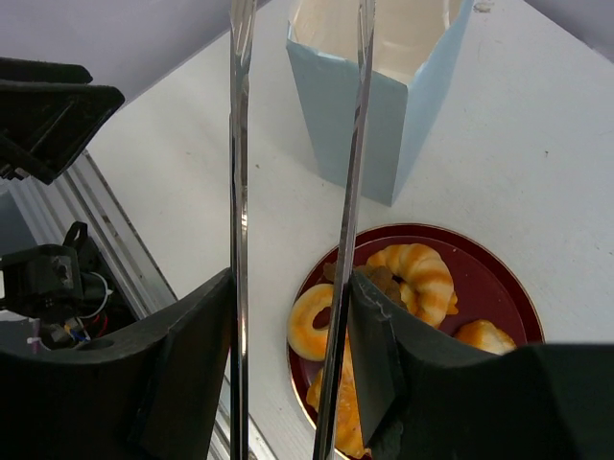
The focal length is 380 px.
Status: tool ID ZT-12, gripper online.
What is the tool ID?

ZT-12

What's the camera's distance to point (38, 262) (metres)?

0.430 meters

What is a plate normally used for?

Holding or serving food.

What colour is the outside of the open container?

It is light blue.

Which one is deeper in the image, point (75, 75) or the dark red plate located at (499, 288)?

the dark red plate located at (499, 288)

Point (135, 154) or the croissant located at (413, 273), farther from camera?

point (135, 154)

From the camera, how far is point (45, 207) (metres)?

0.620 meters

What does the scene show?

A black gripper with two shiny metallic strips reaches over a pale tabletop. Below it is a dark red plate holding bread-like items, including a ring-shaped one, and behind the plate stands an open light blue container. Some black equipment and metal rails are visible on the left.

